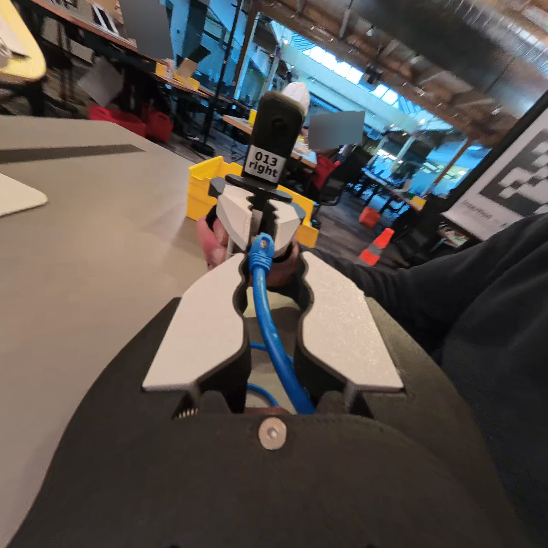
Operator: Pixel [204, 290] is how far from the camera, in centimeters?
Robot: It's roughly 9.6 cm from the lens.
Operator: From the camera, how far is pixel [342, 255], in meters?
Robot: It's 2.756 m away.
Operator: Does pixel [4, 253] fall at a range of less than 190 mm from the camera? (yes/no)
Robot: no
